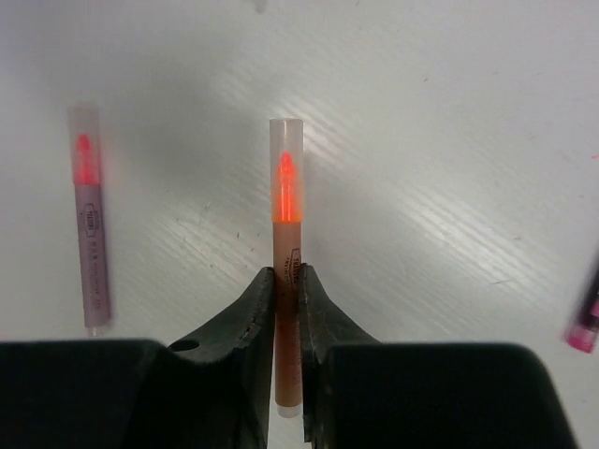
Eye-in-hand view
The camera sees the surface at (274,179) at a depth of 14.3 centimeters.
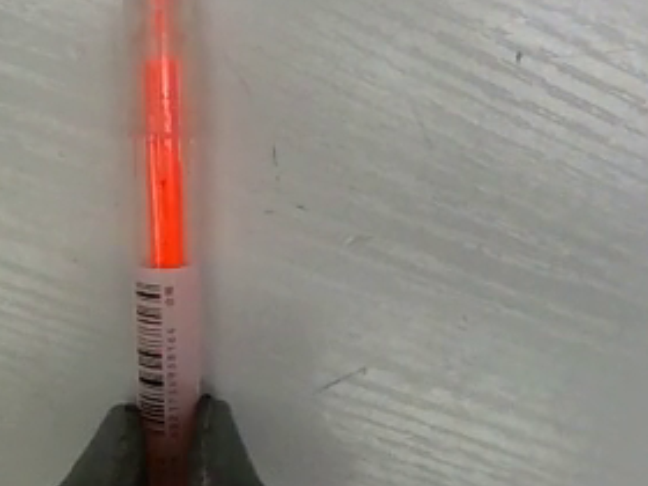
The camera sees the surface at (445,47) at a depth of 13.7 centimeters.
